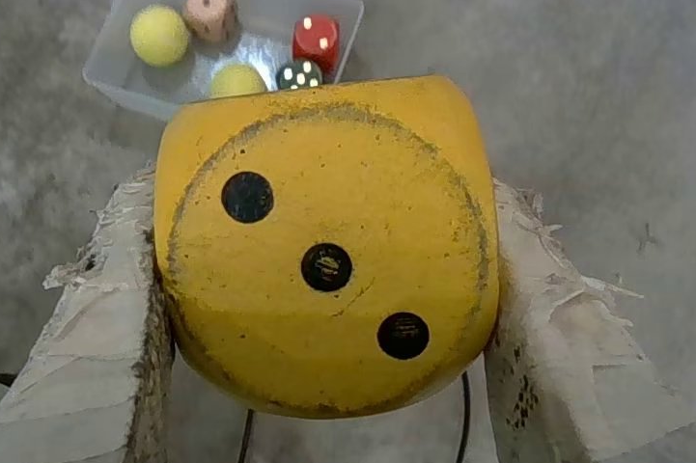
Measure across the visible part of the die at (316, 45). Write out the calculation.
Real size: about 5.3 cm
Edge pixels: (316, 14), (316, 63)
Apparent size = 63 - 14 = 49 px
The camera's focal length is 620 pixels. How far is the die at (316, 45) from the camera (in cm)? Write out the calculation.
Depth = focal length * real size / apparent size = 620 * 5.3 / 49 = 67.1 cm
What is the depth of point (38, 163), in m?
0.718
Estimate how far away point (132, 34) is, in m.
0.694
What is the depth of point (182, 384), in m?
0.654
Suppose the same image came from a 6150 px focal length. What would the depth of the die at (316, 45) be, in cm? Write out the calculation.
Depth = focal length * real size / apparent size = 6150 * 5.3 / 49 = 665.2 cm
